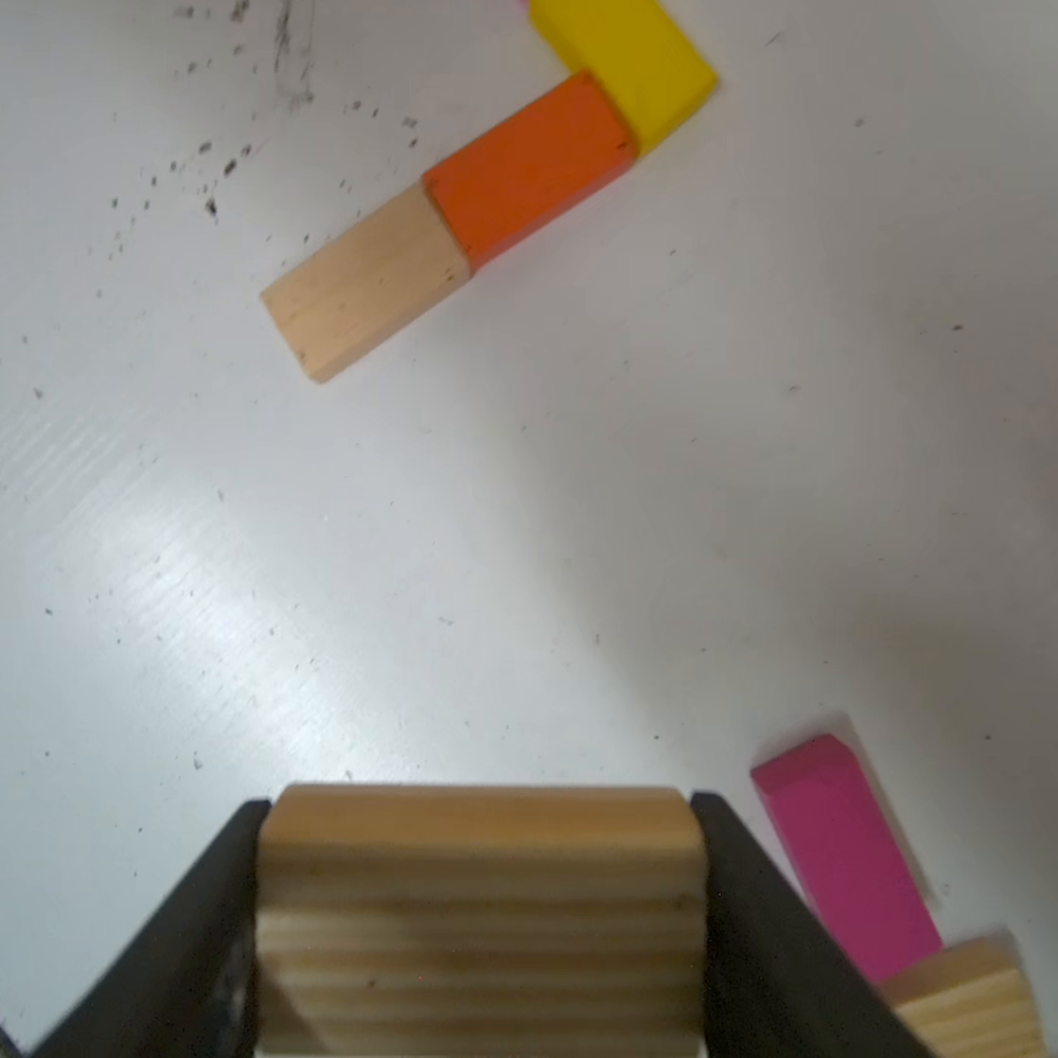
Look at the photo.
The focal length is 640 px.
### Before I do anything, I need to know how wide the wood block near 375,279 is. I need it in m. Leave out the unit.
0.032

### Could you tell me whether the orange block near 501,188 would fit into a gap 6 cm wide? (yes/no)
yes

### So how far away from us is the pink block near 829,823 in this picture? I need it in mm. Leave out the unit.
191

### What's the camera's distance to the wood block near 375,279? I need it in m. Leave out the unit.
0.196

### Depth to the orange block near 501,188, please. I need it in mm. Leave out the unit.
199

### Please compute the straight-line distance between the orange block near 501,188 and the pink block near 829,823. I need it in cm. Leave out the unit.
20.7

